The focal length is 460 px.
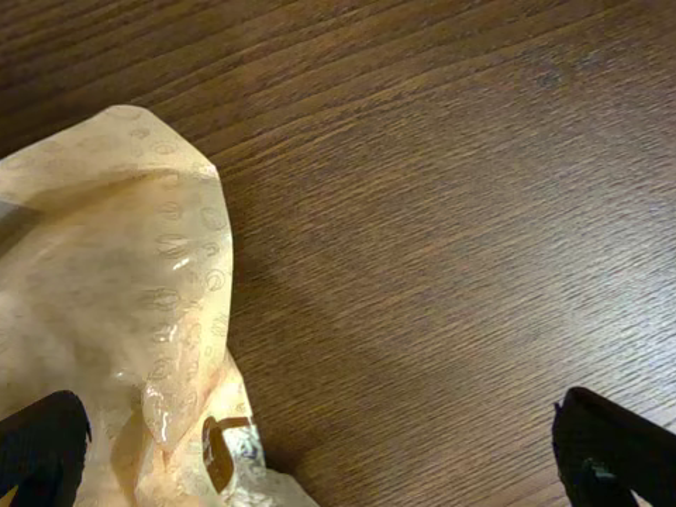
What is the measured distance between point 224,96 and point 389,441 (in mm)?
125

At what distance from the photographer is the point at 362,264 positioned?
14.5 centimetres

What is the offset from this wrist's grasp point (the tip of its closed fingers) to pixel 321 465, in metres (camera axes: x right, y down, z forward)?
(-0.004, 0.040, 0.064)

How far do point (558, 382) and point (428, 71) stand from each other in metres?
0.115

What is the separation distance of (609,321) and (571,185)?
0.168 ft

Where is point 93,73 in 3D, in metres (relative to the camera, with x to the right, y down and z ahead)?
(-0.068, -0.050, 0.125)

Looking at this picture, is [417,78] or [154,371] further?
[417,78]

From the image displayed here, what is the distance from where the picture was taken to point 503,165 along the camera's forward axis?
14.3cm

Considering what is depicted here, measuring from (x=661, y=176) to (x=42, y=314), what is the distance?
0.601ft

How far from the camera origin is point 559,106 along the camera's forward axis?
14.1cm

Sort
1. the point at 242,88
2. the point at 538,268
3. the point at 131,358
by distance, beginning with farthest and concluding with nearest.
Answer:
1. the point at 538,268
2. the point at 242,88
3. the point at 131,358

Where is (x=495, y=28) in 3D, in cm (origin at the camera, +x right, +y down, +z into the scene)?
(4.6, -6.6, 13.4)

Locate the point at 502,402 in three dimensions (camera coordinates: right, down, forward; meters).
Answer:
(0.058, 0.052, 0.161)

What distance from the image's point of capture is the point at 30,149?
0.109 m

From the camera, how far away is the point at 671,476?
6.4 cm

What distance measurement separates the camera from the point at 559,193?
0.147 metres

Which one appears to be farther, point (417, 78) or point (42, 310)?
point (417, 78)

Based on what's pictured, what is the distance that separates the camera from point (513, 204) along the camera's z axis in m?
0.146

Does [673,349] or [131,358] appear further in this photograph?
[673,349]

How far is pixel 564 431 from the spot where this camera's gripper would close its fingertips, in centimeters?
4.8

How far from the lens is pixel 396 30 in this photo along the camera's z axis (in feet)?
0.431

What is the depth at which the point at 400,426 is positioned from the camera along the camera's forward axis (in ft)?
0.522

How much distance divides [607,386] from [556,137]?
0.302 feet

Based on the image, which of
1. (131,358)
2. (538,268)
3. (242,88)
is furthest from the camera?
(538,268)

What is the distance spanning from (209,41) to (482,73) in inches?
3.14

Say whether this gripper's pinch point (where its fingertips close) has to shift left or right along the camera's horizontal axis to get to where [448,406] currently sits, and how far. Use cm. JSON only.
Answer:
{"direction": "right", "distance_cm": 4.0}

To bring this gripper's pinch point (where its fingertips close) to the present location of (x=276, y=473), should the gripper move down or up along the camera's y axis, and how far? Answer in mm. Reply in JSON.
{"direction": "down", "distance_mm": 40}
